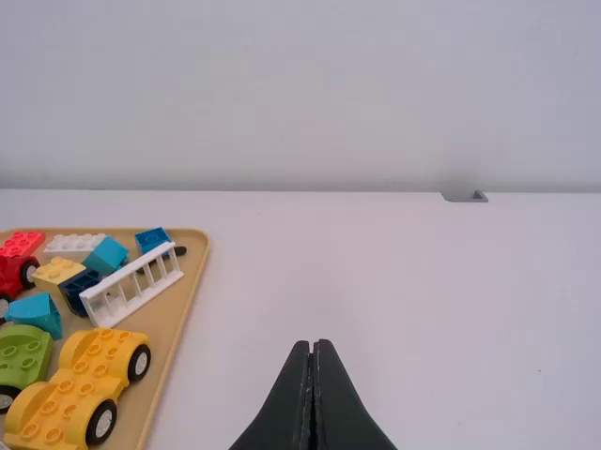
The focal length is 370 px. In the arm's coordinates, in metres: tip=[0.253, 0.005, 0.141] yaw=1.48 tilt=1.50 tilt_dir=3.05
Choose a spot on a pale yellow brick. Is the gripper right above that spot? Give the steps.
Pale yellow brick: at (58, 273)
Where the gripper would land: below the picture
Offset right in the picture ≈ -0.249 m
Offset up in the picture ≈ 0.226 m
Picture right, in the arm's axes = (cos(yaw), sin(yaw)) = (cos(1.48), sin(1.48)) = (0.091, 0.996)
Picture up, in the arm's axes = (-sin(yaw), cos(yaw)) = (-0.996, 0.091)
Move = offset right * picture right + offset up * picture up = -0.249 * (0.091, 0.996) + 0.226 * (-0.996, 0.091) = (-0.248, -0.227) m
Goal = tip + move = (0.253, 0.005) + (-0.248, -0.227) = (0.005, -0.222) m
Length of the move = sqrt((-0.248)^2 + (-0.227)^2) = 0.336 m
Lined up (within 0.02 m)? 0.336 >= 0.02, so no
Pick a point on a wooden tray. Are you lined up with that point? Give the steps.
Wooden tray: at (179, 324)
Where the gripper would land: below the picture
Offset right in the picture ≈ -0.115 m
Offset up in the picture ≈ 0.176 m
Picture right, in the arm's axes = (cos(yaw), sin(yaw)) = (cos(1.48), sin(1.48)) = (0.091, 0.996)
Picture up, in the arm's axes = (-sin(yaw), cos(yaw)) = (-0.996, 0.091)
Move = offset right * picture right + offset up * picture up = -0.115 * (0.091, 0.996) + 0.176 * (-0.996, 0.091) = (-0.186, -0.099) m
Goal = tip + move = (0.253, 0.005) + (-0.186, -0.099) = (0.067, -0.094) m
Length of the move = sqrt((-0.186)^2 + (-0.099)^2) = 0.211 m
Lined up (within 0.02 m)? 0.211 >= 0.02, so no
